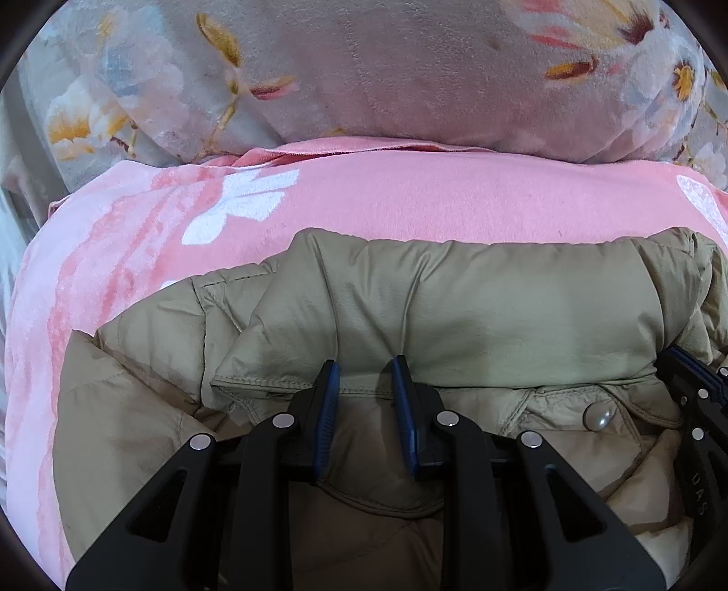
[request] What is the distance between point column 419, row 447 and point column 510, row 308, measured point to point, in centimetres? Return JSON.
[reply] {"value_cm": 6}
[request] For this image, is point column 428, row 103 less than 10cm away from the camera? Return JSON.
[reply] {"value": false}
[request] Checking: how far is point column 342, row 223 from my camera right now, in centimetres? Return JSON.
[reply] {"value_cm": 17}
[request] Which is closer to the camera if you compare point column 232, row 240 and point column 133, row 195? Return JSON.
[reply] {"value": "point column 232, row 240"}
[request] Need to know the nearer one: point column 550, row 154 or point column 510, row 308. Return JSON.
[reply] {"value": "point column 510, row 308"}
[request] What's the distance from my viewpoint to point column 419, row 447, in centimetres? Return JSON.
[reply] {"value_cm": 7}
